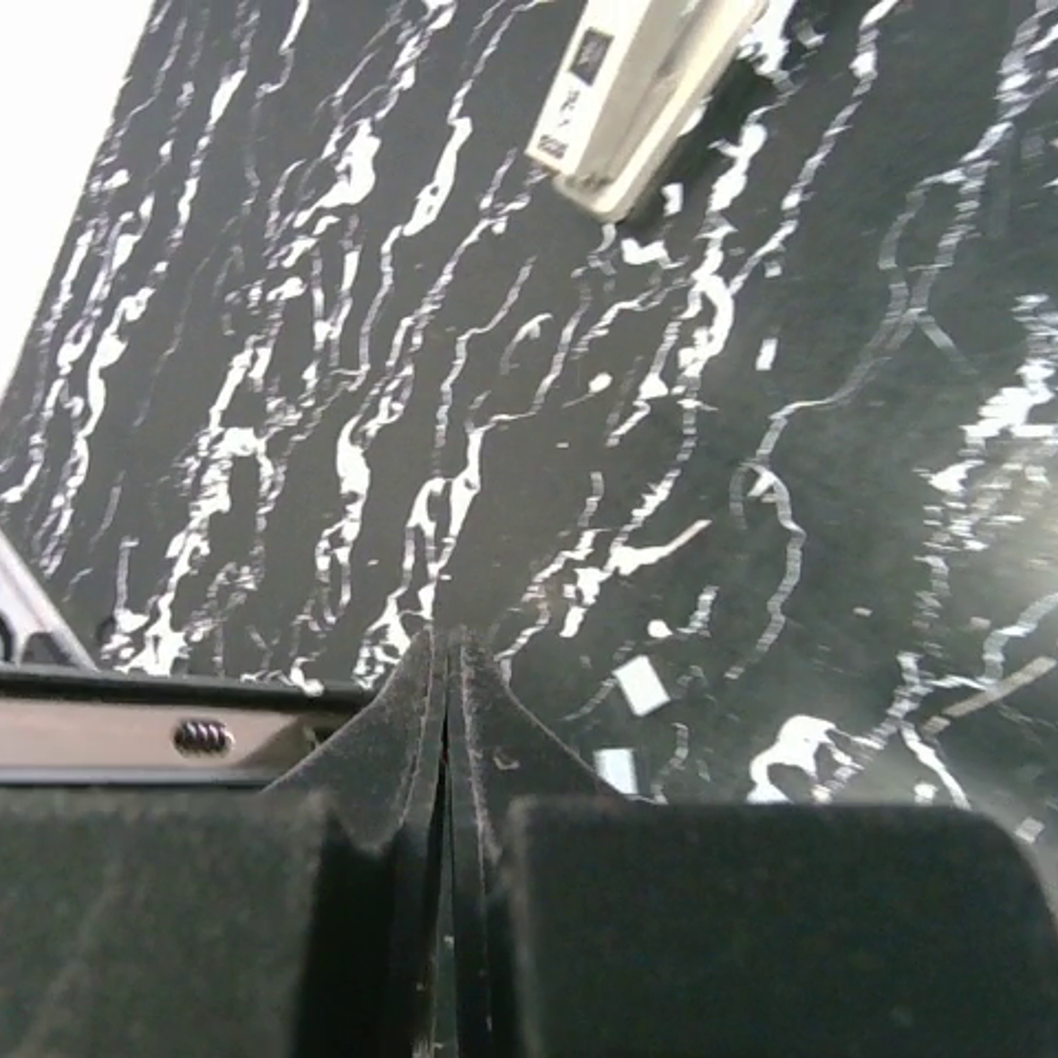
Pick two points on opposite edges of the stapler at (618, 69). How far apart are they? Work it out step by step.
Real span: about 4.9 cm
Edge pixels: (572, 41), (692, 115)
Span in pixels = sqrt((692 - 572)^2 + (115 - 41)^2) = 141 px
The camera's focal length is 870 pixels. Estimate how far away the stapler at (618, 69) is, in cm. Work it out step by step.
Distance from the camera = focal length * real span / span in pixels = 870 * 4.9 / 141 = 30.2 cm
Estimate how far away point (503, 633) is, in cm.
32.6
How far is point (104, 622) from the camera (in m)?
0.486
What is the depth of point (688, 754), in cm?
27.9
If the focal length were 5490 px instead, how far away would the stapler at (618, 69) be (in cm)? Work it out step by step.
Distance from the camera = focal length * real span / span in pixels = 5490 * 4.9 / 141 = 190.8 cm
